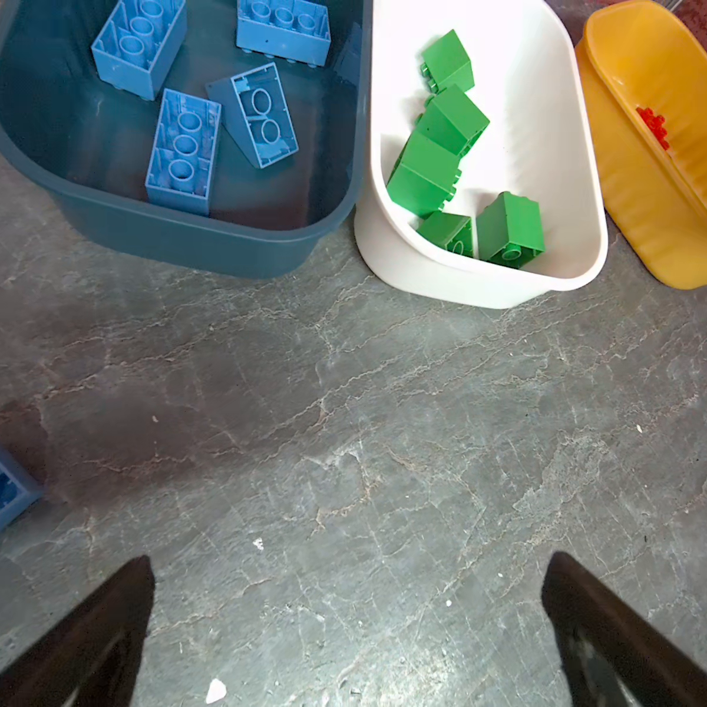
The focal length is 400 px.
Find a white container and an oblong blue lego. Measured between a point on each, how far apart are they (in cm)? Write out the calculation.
White container: pixel (531, 158), depth: about 32.3 cm
Oblong blue lego: pixel (280, 27), depth: about 27.6 cm
Gap in the image plane: about 20.6 cm
Depth gap = 32.3 - 27.6 = 4.7 cm
Distance = sqrt(gap in the image plane^2 + depth gap^2) = sqrt(20.6^2 + 4.7^2) = 21.1 cm
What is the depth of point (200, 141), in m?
0.23
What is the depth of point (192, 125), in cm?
23.5
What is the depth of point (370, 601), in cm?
21.4
